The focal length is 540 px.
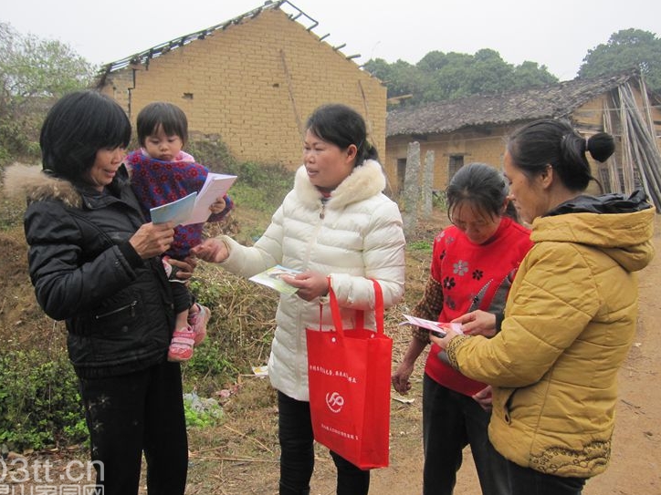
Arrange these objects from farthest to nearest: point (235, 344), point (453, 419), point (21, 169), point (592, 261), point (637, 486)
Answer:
point (235, 344), point (637, 486), point (453, 419), point (21, 169), point (592, 261)

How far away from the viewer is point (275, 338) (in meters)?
2.40

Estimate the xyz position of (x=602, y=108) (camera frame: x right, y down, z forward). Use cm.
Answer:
(934, -477, 1873)

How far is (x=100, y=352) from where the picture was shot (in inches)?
70.9

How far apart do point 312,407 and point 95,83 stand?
40.4ft

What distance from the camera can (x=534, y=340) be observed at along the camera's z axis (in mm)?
1485

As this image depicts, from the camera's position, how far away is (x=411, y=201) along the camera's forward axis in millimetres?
10280

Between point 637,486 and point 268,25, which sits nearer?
point 637,486

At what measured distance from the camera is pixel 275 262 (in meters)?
2.49

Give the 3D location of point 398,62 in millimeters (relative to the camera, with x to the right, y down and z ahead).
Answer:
(5391, -14688, 43056)

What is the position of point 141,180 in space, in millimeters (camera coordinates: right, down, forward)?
(-804, -284, 2297)

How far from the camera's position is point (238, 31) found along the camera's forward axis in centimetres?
1277

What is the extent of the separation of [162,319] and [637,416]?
401cm

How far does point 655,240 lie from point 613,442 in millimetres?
9480

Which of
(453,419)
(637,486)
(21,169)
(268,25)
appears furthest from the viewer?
(268,25)

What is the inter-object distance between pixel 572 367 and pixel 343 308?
886mm

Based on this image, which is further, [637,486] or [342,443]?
[637,486]

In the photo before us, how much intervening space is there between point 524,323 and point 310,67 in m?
13.1

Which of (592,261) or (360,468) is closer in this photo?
(592,261)

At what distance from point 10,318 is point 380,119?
36.6 ft

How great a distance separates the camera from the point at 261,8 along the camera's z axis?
1293 cm

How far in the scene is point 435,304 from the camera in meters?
2.32

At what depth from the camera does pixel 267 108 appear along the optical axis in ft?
43.5
